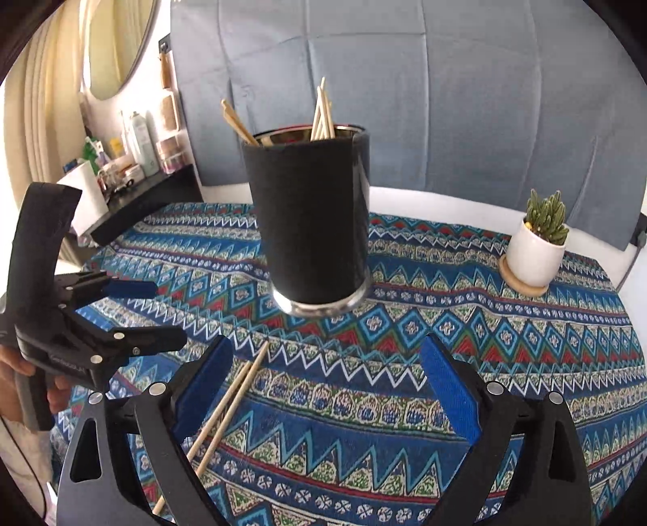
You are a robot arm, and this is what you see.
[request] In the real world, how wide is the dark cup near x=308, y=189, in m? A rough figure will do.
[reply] About 0.09 meters.
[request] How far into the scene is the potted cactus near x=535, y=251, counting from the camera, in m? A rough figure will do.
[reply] About 0.20 meters.
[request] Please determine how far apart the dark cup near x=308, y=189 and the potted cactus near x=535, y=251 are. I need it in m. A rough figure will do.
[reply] About 0.25 meters.
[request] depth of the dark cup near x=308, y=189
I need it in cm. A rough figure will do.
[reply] About 17 centimeters.
